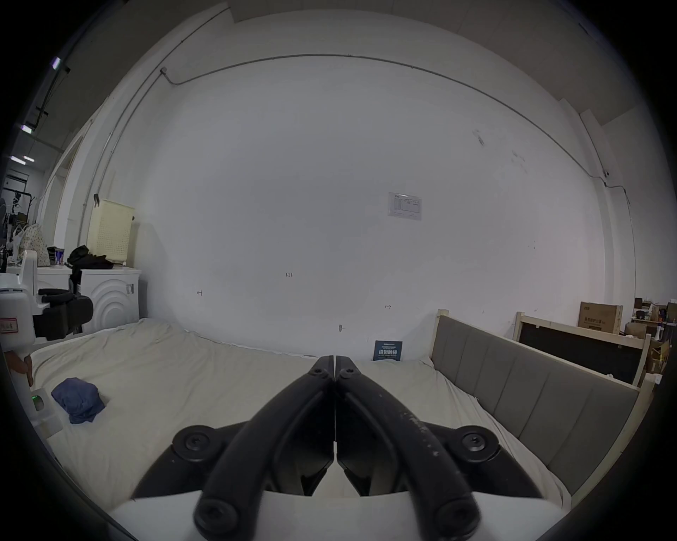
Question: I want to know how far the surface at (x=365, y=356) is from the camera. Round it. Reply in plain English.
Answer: 117 cm.

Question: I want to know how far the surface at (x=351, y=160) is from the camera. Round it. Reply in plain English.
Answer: 119 cm.

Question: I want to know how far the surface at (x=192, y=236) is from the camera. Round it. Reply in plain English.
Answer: 117 cm.

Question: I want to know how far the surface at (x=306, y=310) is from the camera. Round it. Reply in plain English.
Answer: 117 cm.

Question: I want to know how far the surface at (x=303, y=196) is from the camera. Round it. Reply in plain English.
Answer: 118 cm.

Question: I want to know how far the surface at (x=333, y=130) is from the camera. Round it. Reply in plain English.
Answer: 119 cm.

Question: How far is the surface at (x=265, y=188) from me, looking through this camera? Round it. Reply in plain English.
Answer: The depth is 118 cm.

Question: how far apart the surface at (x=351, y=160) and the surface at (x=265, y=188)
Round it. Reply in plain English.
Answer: approx 59 cm

